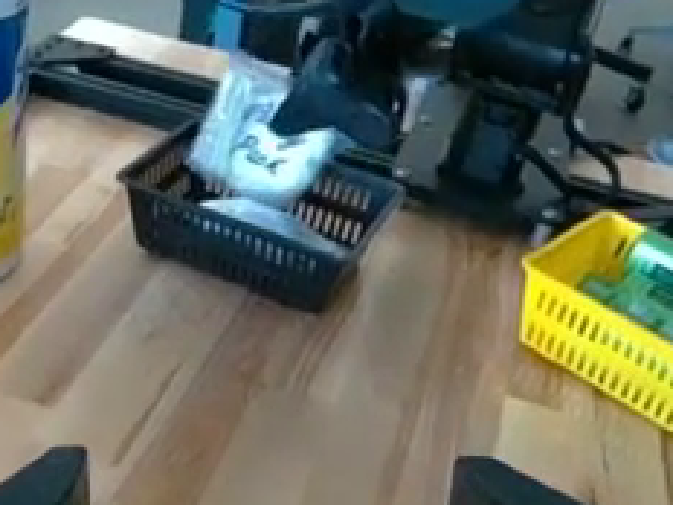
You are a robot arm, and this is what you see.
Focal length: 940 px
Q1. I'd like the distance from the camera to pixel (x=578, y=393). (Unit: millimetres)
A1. About 592 millimetres

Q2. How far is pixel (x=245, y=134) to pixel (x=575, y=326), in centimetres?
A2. About 22.8 centimetres

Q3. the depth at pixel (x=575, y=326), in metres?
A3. About 0.585 metres

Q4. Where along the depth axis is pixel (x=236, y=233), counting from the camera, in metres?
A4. About 0.588 metres

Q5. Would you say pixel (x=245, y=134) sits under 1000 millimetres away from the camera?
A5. Yep

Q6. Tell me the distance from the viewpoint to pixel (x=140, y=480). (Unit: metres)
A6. About 0.452 metres

